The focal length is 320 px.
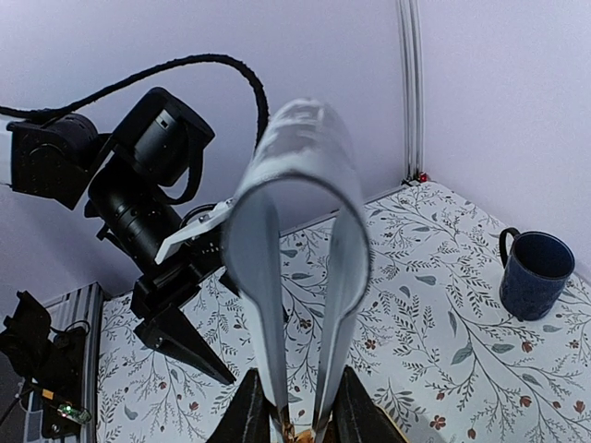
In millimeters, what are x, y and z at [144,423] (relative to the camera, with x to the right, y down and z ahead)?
(-184, 247, 295)

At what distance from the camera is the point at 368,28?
1.660 feet

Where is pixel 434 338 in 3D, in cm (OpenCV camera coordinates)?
(16.9, 14.5, 34.2)

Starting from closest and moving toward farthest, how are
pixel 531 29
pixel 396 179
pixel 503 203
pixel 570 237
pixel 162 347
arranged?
pixel 162 347
pixel 531 29
pixel 570 237
pixel 503 203
pixel 396 179

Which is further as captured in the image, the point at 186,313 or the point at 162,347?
the point at 186,313

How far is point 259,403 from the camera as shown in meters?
0.067

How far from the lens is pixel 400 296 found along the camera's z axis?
40.7cm

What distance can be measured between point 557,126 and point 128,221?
1.785 feet

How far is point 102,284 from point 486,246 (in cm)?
71.1

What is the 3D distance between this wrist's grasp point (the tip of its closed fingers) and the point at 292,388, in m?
0.016

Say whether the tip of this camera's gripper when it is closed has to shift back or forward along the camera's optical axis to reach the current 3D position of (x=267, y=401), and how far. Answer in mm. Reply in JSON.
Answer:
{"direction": "back", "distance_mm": 22}

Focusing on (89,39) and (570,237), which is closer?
(89,39)

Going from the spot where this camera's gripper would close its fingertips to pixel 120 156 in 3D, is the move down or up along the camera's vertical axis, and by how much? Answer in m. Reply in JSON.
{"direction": "up", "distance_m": 0.104}

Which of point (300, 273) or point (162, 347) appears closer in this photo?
point (162, 347)

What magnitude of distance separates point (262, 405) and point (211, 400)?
1.040ft

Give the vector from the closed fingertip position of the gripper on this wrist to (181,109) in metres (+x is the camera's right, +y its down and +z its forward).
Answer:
(-0.090, -0.138, 0.129)

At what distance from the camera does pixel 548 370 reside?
0.257 meters

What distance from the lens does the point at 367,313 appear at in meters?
0.395

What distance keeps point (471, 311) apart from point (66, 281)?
2.321 feet

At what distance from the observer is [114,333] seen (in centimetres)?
42.0

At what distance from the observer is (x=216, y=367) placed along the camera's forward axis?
20.9 centimetres

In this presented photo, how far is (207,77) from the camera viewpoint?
0.448 meters

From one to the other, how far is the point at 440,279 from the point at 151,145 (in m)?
0.400

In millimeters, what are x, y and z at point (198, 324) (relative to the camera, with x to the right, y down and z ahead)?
(-142, 151, 422)

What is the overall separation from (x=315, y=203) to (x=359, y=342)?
0.332m

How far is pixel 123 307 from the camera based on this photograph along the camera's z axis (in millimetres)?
468

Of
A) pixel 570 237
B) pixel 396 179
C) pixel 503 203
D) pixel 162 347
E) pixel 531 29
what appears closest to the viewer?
pixel 162 347
